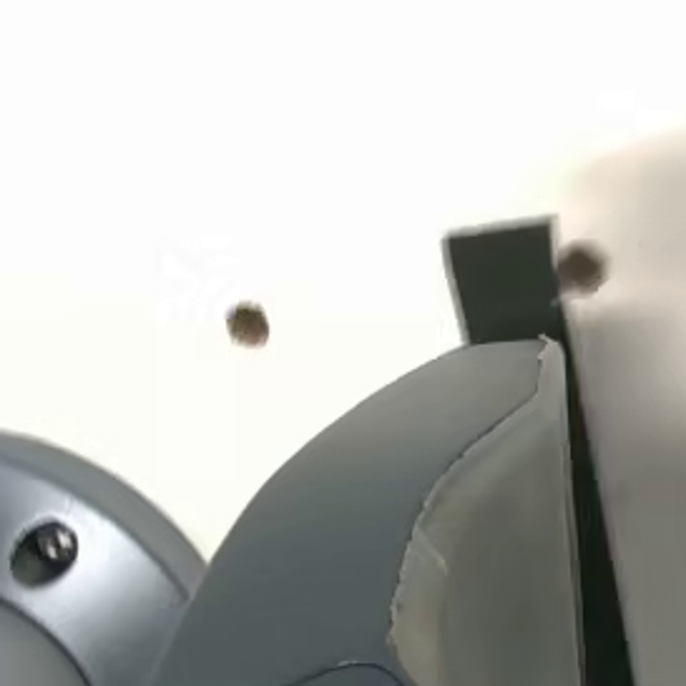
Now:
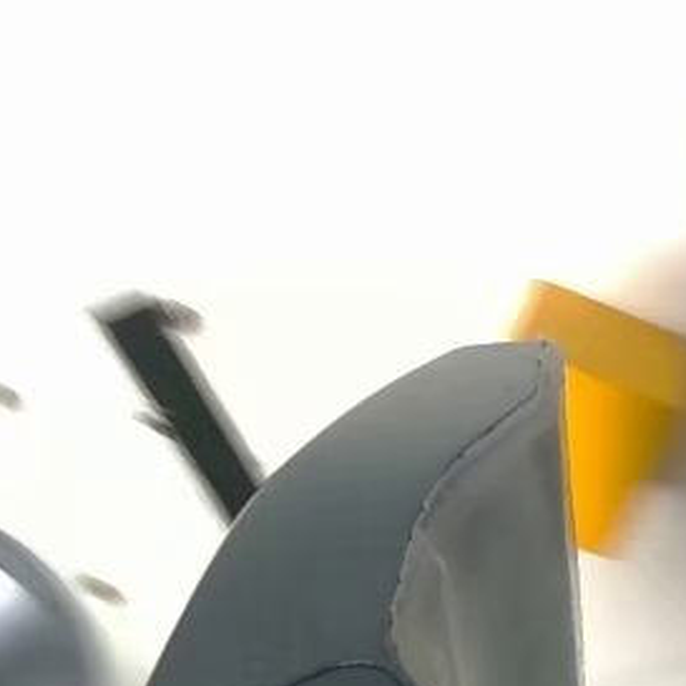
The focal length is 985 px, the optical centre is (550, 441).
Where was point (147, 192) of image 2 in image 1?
[606, 76]
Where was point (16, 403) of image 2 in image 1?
[261, 337]
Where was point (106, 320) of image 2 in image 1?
[461, 248]
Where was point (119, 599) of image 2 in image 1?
hidden
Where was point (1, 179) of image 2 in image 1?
[382, 7]
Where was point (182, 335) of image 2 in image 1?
[569, 292]
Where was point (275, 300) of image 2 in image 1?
out of view
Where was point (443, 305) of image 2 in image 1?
out of view
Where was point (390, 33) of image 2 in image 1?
out of view
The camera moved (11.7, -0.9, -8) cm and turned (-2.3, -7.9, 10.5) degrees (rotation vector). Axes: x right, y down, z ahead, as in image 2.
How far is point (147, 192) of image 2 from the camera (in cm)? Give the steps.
Same point in image 1: (606, 76)
Lens distortion: small
Without the rotation = (606, 76) rotated by (2.3, 7.9, -10.5) degrees = (672, 9)
Shift in x = 672 - 147 = 525 px
Pixels from centre = 672 - 550 = 122 px
Depth = (focal length * move right - pixels from centre * move ahead) / shift = (985 * 11.7 - 122 * (-8)) / 525 = (11524.5 - (-976)) / 525 = 12500.5 / 525 = 23.8 cm
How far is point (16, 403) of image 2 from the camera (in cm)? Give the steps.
Same point in image 1: (261, 337)
Lens distortion: small
Without the rotation = (261, 337) rotated by (2.3, 7.9, -10.5) degrees = (385, 342)
Shift in x = 385 - 16 = 369 px
Pixels from centre = 385 - 550 = -165 px
Depth = (focal length * move right - pixels from centre * move ahead) / shift = (985 * 11.7 - (-165) * (-8)) / 369 = (11524.5 - 1320) / 369 = 10204.5 / 369 = 27.7 cm
